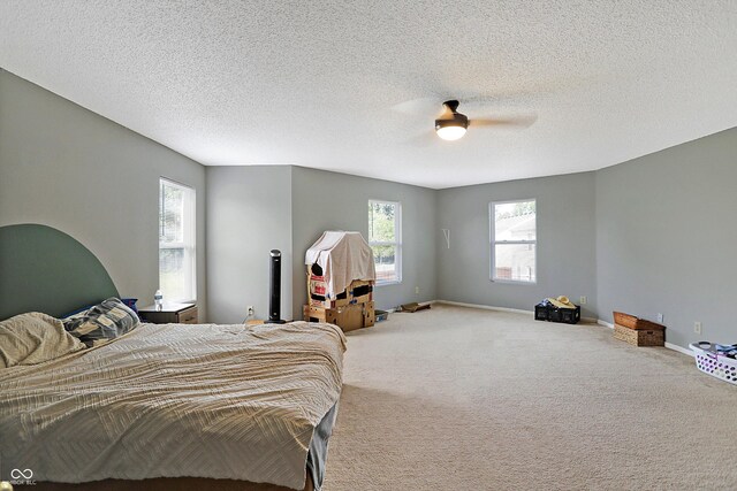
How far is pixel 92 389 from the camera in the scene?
1.79 metres

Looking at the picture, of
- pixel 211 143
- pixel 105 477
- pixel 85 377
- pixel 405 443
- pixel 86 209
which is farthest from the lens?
pixel 211 143

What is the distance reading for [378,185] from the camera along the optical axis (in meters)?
6.63

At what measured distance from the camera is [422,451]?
7.51ft

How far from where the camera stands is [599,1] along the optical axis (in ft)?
5.83

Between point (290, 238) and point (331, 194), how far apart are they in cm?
102

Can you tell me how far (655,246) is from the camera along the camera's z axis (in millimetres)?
4680

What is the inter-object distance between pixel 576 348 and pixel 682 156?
8.11ft

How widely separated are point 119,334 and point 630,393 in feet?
13.3

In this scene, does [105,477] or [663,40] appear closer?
[105,477]

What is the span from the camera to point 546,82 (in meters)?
2.66

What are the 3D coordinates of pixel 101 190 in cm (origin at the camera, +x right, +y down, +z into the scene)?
(-234, -49, 333)

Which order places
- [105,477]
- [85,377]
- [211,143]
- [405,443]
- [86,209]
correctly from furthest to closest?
[211,143]
[86,209]
[405,443]
[85,377]
[105,477]

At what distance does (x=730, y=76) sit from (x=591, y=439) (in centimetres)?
261

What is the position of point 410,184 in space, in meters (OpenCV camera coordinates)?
(0.80, -1.16, 7.18)

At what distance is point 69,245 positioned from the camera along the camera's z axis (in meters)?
2.98

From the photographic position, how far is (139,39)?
2.09 m

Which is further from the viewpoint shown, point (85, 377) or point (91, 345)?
point (91, 345)

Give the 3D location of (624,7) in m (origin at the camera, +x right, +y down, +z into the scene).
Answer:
(1.23, -1.14, 1.82)

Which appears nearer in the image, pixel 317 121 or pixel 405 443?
pixel 405 443

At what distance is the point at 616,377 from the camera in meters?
3.49

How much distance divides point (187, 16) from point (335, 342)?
7.09 feet

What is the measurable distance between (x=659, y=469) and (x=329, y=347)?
199cm
